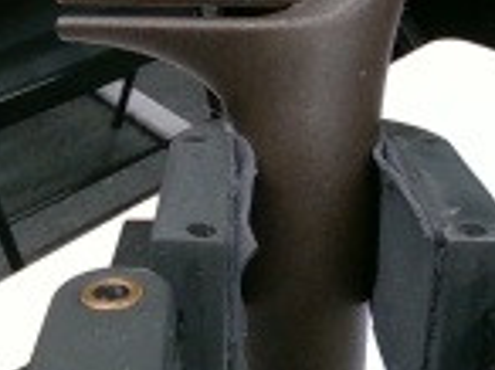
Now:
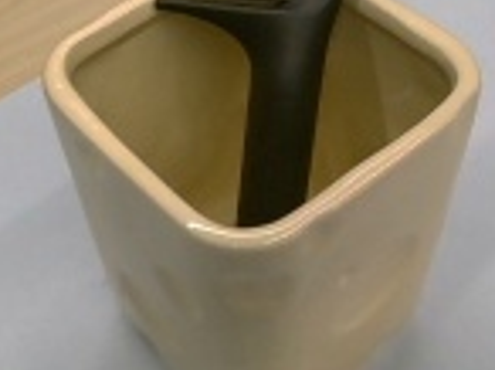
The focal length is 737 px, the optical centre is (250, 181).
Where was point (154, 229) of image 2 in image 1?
out of view
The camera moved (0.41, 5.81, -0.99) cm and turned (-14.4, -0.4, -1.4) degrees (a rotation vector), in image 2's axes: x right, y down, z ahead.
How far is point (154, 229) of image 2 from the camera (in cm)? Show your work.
Match in image 1: out of view, so can't triangulate
Estimated depth ≈ 15.9 cm
